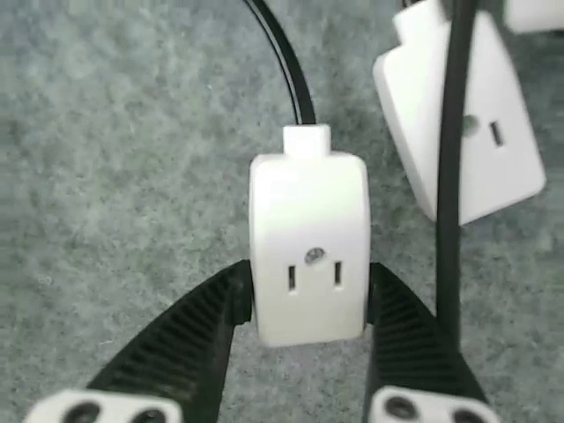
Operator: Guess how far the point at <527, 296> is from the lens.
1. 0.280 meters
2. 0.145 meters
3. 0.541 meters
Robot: 2
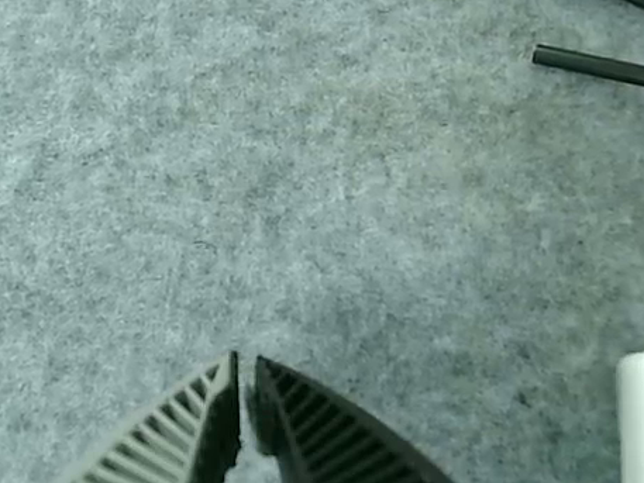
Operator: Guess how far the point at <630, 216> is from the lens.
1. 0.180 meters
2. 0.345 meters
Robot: 1
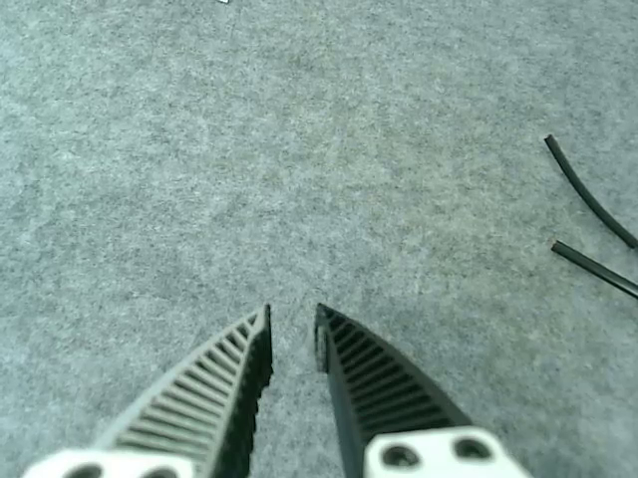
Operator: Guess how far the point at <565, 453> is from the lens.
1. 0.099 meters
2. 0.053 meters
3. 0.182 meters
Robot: 3
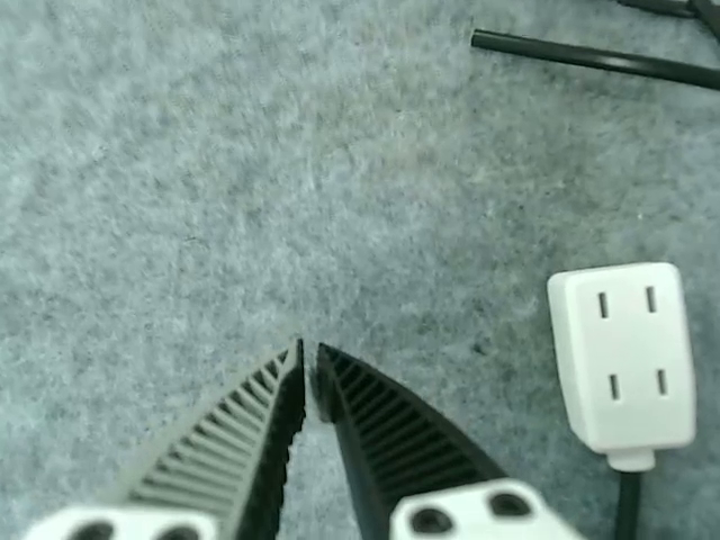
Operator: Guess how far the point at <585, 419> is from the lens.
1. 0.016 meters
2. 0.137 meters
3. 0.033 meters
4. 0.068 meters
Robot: 2
